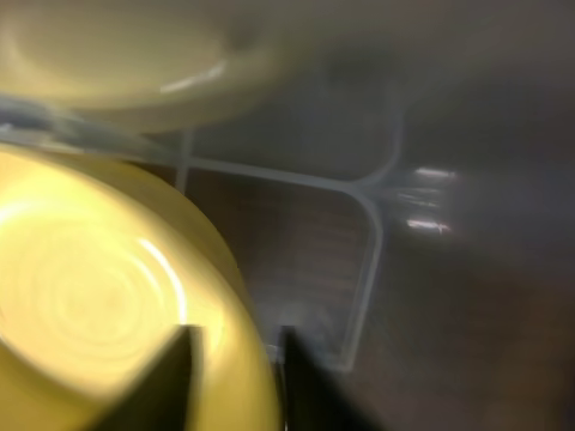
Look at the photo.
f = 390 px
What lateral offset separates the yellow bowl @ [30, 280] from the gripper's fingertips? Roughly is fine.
It's 0.07 m left.
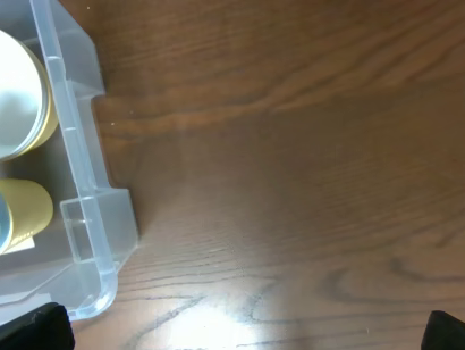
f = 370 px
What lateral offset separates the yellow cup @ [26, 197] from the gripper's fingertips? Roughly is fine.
It's 0.21 m left.
